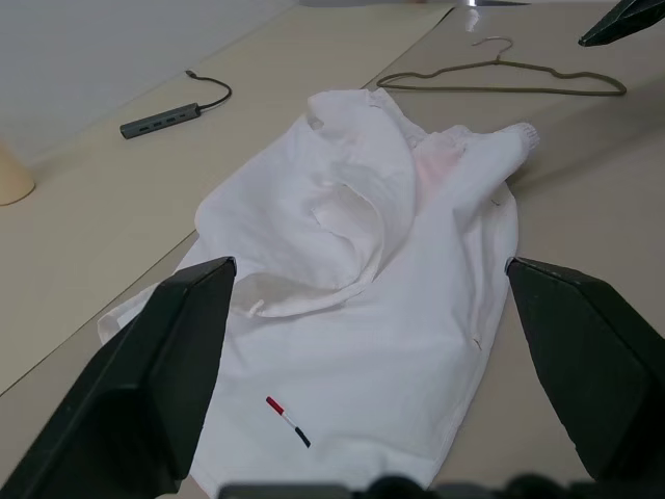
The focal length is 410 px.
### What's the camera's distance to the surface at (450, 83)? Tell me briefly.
Approximately 526 mm.

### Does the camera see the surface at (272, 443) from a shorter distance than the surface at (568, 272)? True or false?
False.

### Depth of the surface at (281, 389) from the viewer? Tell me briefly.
The depth is 265 mm.

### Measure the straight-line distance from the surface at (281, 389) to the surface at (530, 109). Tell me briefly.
It comes to 389 mm.

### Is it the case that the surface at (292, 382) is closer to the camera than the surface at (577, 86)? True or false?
True.

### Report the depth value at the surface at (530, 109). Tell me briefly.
I'd estimate 440 mm.

